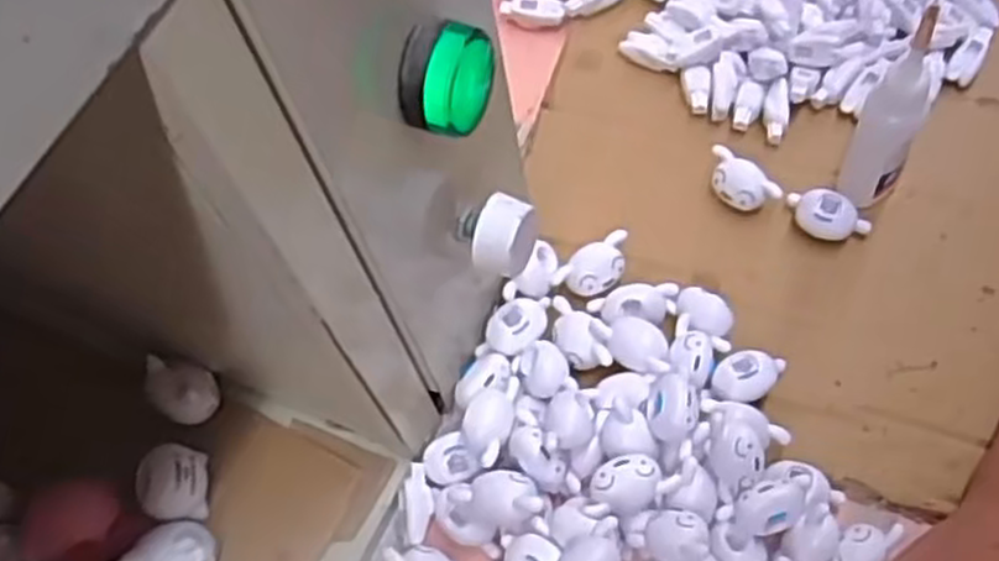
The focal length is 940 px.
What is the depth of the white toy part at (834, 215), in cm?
37.6
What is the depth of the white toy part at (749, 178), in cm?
38.2
